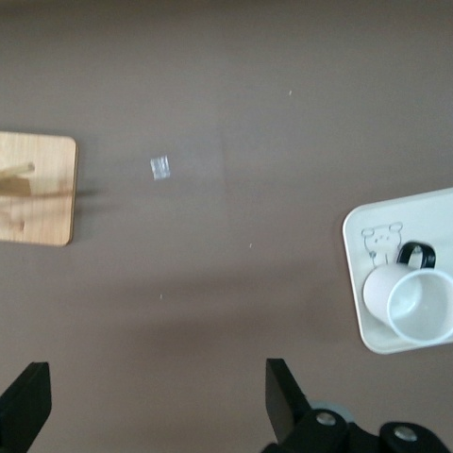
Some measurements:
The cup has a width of 95 millimetres.
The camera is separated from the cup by 534 millimetres.
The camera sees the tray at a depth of 527 millimetres.
